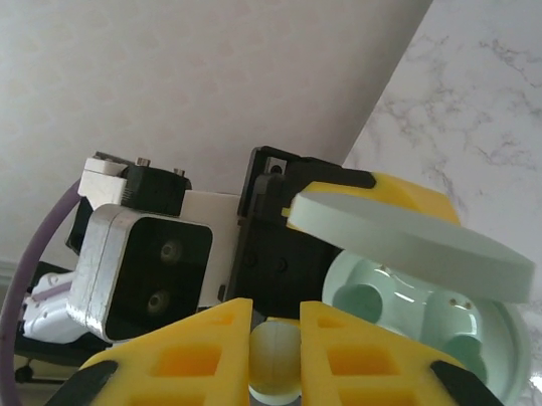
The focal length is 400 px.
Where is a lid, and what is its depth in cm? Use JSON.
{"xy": [444, 254], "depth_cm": 7.5}
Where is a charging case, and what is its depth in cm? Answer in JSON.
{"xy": [424, 277], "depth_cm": 7.6}
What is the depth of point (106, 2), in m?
0.548
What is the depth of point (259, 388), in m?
0.077
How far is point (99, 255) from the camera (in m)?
0.129
